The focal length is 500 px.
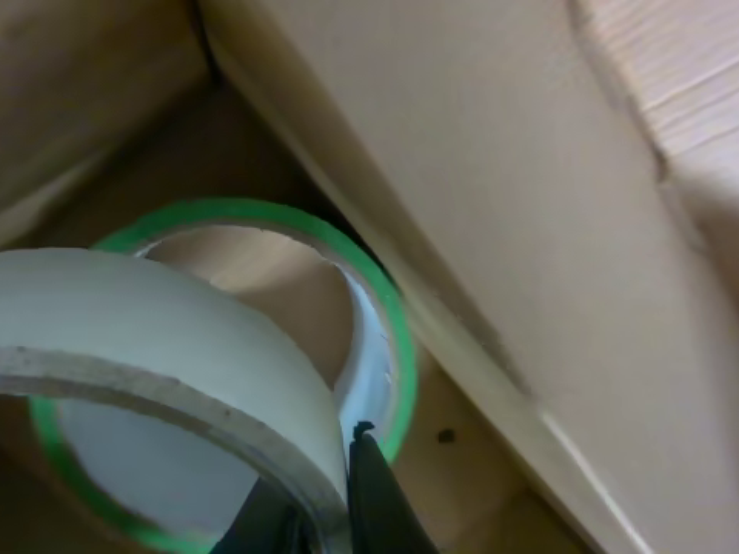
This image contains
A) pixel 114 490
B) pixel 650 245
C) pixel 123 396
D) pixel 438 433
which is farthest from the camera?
pixel 438 433

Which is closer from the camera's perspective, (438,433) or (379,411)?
(379,411)

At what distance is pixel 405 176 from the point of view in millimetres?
69

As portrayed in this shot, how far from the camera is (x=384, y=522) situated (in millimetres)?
63

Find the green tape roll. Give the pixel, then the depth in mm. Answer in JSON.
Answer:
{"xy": [384, 333], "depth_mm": 118}

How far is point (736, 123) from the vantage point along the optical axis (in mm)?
158

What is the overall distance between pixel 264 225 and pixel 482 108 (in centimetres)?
5.0

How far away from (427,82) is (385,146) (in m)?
0.02

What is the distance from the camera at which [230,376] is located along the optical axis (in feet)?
0.21

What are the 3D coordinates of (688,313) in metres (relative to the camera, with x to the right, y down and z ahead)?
(0.088, 0.010, 0.144)

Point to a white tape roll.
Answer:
(73, 333)

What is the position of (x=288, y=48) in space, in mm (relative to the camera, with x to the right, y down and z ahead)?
(-10, -29, 63)

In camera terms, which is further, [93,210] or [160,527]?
[93,210]

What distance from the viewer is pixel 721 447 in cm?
12.9

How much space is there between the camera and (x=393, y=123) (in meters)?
0.07

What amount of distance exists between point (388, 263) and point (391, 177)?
37 millimetres

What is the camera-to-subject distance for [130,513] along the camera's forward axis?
0.379 feet

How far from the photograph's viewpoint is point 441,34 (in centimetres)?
8.6

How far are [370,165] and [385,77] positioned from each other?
0.047 feet

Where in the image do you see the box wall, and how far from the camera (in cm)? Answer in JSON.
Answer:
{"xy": [459, 231], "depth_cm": 7.4}
